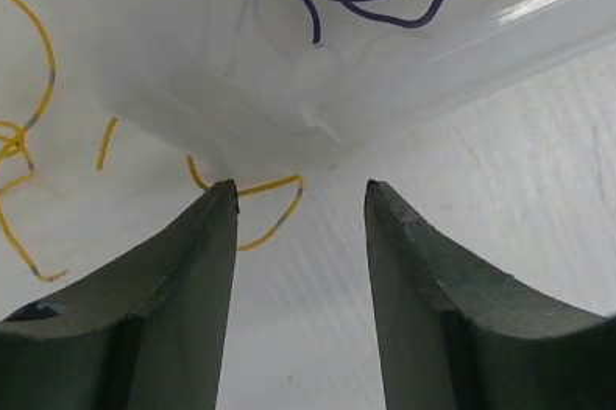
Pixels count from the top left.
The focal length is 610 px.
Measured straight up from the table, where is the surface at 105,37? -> 0 centimeters
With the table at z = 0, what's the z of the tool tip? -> 4 centimeters
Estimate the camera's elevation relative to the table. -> 17 centimeters
